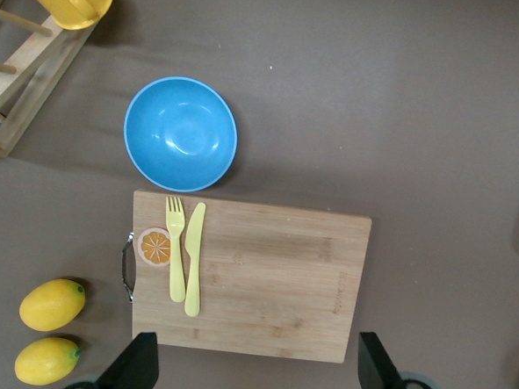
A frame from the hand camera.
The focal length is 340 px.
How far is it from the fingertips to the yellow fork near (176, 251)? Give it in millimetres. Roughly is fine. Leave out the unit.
339
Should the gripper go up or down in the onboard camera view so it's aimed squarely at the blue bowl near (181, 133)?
up
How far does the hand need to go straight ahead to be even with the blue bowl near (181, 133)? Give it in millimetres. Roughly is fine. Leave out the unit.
290
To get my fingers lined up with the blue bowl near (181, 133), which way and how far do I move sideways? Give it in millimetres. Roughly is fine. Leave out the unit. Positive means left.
119
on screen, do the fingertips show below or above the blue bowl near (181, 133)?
below
